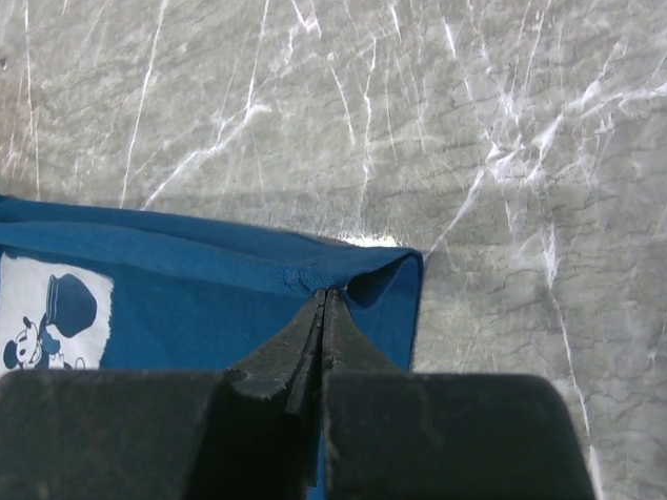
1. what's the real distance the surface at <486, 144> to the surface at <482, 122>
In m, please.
0.013 m.
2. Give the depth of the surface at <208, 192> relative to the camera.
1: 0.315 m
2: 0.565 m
1
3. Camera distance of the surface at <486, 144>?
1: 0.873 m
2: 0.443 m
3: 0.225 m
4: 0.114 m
3
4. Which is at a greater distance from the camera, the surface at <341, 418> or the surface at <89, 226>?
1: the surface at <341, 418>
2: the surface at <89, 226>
2
